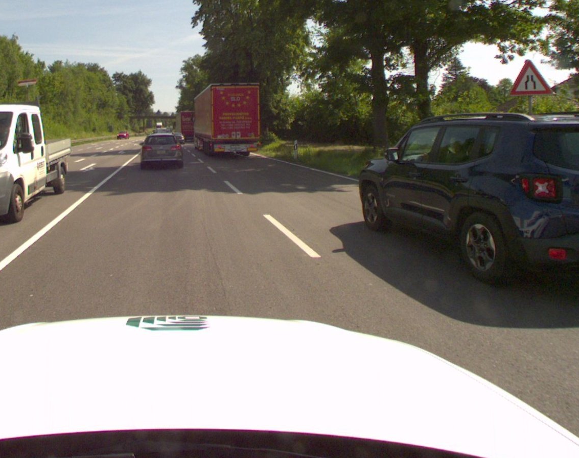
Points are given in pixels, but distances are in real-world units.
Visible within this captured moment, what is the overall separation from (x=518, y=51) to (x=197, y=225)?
20566mm

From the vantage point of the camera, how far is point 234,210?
374 inches

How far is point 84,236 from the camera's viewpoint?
6918 mm

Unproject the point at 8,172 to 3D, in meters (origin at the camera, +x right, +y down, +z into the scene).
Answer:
(-4.64, -0.80, 7.41)

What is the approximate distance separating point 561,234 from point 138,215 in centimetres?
632

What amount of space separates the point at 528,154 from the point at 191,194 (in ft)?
26.1

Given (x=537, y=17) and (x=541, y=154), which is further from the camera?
(x=537, y=17)

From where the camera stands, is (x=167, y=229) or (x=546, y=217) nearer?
(x=546, y=217)

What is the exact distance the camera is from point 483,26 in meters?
19.6

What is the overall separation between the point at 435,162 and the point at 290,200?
16.1 feet

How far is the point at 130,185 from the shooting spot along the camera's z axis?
44.3 feet

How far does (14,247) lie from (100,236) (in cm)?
124

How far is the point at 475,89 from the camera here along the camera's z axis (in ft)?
112

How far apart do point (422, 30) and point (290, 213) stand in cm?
1380

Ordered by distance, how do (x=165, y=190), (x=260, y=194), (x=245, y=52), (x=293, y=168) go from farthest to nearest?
(x=245, y=52)
(x=293, y=168)
(x=165, y=190)
(x=260, y=194)

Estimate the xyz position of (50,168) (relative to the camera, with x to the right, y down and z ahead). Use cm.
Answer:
(-569, -128, 1091)

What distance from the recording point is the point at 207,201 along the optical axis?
1055 centimetres

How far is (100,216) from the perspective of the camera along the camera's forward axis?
8.62 metres

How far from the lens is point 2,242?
6388 mm

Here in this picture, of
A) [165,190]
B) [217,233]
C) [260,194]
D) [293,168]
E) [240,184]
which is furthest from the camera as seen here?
[293,168]

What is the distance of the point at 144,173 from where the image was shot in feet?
56.7

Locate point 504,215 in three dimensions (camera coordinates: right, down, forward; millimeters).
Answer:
(1879, -172, 5325)
